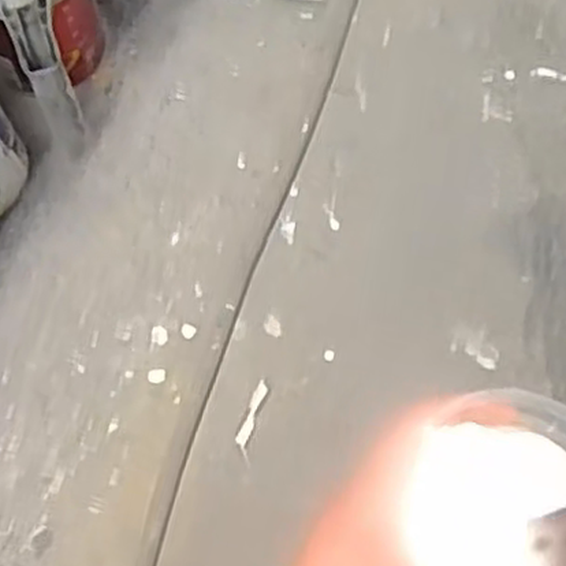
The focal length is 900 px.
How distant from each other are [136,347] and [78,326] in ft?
0.17

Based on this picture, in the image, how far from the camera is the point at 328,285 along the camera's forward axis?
0.74 m

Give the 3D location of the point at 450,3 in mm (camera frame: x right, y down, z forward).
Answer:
(158, -263, 835)

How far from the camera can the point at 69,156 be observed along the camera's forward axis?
0.79m

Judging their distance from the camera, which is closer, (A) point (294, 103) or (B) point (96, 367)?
(B) point (96, 367)

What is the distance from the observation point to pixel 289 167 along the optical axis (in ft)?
2.56

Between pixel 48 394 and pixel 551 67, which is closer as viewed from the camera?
pixel 48 394

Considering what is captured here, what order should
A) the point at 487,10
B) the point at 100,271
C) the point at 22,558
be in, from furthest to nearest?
the point at 487,10, the point at 100,271, the point at 22,558

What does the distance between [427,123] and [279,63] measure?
0.15 metres

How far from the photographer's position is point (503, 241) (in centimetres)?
75.4

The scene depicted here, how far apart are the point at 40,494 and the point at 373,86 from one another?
17.57 inches

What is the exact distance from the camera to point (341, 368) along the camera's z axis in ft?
2.35

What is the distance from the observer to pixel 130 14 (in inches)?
33.78

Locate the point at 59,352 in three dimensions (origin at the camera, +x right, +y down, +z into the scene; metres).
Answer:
(-0.181, 0.056, 0.725)

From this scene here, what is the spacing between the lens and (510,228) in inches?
29.81

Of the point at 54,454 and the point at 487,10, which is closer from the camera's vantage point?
the point at 54,454

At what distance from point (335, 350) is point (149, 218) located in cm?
19.6

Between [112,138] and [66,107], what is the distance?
0.270ft

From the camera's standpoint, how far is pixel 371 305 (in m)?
0.73

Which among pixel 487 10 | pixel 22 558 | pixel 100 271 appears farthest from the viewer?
pixel 487 10

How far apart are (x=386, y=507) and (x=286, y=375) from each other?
0.34 m

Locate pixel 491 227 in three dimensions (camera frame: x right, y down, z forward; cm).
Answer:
(17.4, -4.7, 75.8)

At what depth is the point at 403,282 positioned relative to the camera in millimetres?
742
